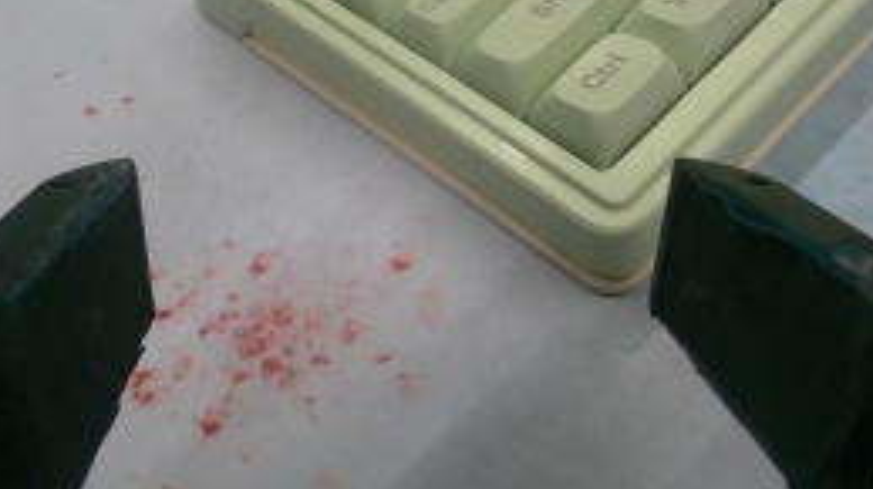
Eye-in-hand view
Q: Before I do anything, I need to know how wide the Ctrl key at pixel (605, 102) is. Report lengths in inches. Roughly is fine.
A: 1
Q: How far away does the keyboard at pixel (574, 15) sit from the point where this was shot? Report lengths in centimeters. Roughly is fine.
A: 13
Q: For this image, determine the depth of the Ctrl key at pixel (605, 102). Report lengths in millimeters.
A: 122
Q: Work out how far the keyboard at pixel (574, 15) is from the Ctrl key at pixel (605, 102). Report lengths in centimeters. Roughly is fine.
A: 2
